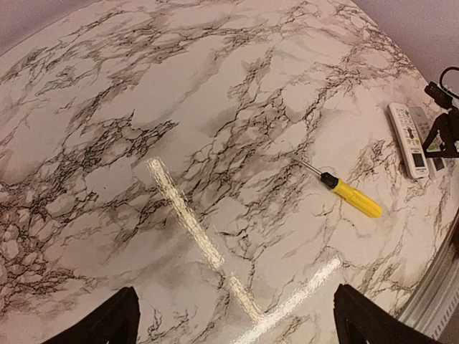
> Looking through the wrist camera, on which side of the gripper would you find the remote control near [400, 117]: left or right?
right
> Which vertical line of a 3x3 composition grid lies closer to the remote control: right or left?
right
